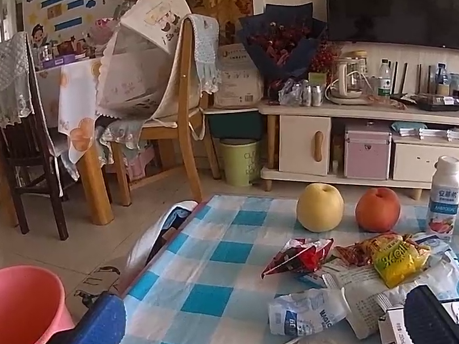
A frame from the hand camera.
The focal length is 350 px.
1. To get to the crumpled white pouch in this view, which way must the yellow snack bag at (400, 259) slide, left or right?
Left
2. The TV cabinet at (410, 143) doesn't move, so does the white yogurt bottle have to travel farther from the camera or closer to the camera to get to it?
Farther
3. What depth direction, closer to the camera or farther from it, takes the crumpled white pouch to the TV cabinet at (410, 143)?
Farther
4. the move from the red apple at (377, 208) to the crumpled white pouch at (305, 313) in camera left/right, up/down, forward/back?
Left by 13.7 centimeters, then down by 10.9 centimeters, then back by 17.0 centimeters
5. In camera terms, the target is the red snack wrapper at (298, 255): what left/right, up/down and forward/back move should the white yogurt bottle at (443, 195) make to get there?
Left by 23.6 centimeters, then down by 7.7 centimeters, then back by 5.3 centimeters
